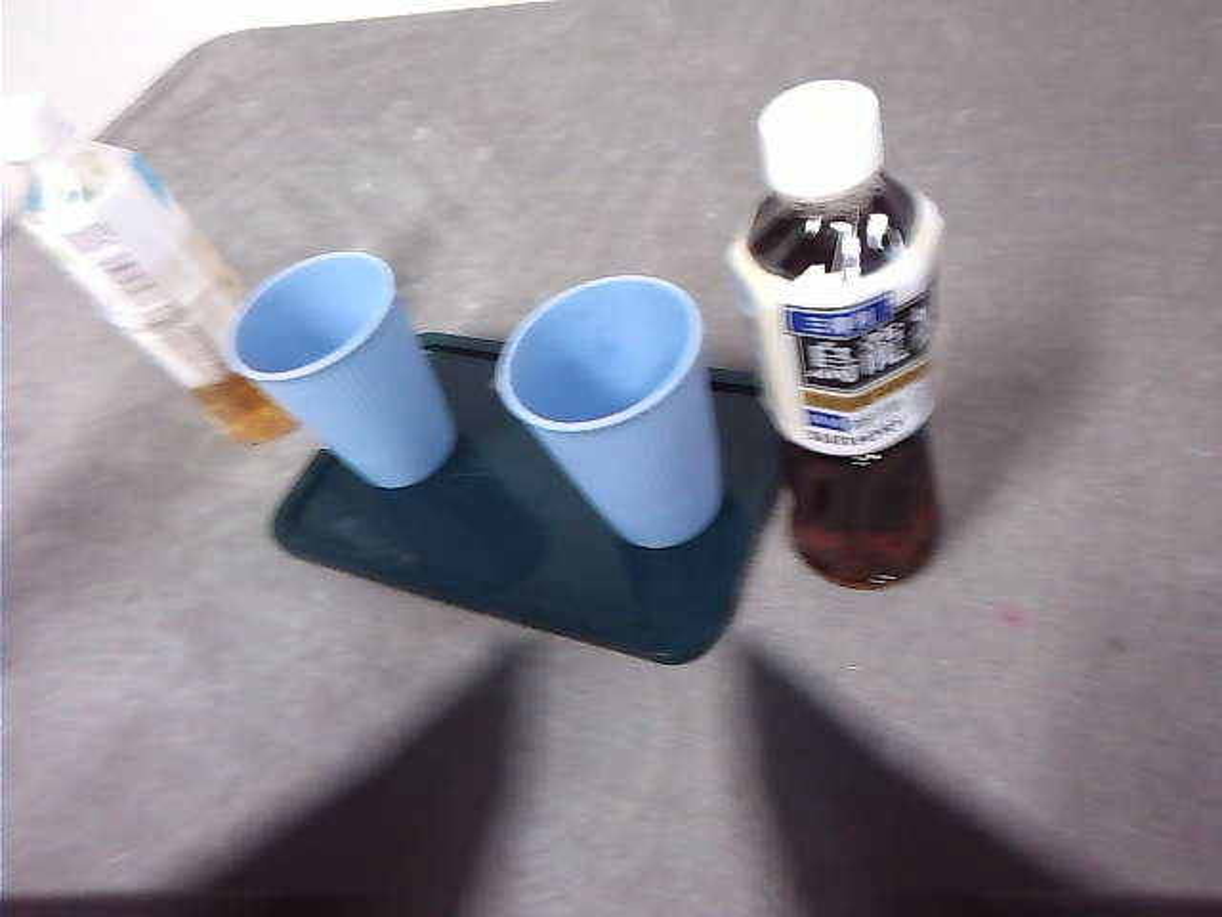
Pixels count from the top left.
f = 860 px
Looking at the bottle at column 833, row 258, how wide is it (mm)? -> 52 mm
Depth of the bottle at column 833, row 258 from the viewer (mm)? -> 238 mm
